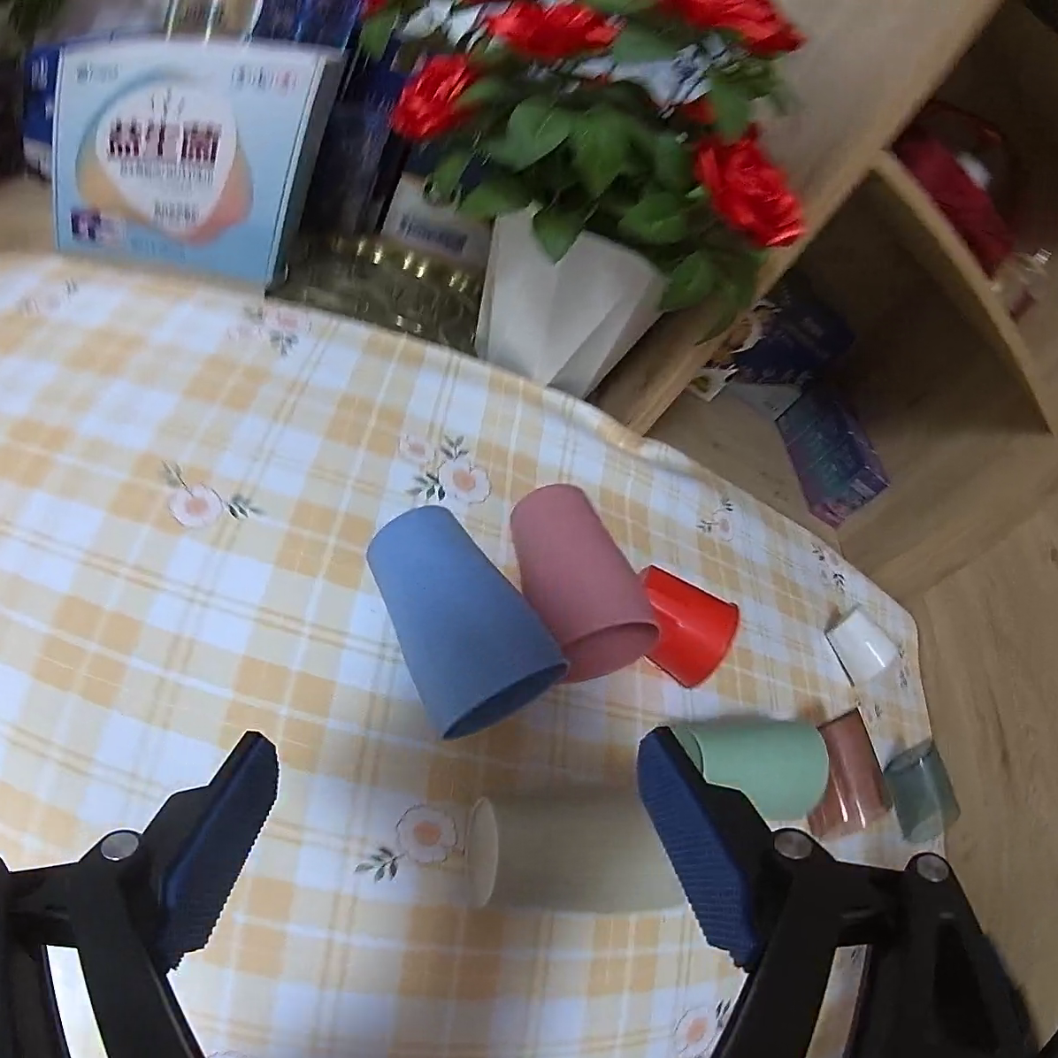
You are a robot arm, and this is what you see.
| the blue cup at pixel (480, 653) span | 12 cm |
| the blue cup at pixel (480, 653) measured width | 6 cm |
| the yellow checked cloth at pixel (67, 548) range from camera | 25 cm |
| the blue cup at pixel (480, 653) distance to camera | 23 cm |
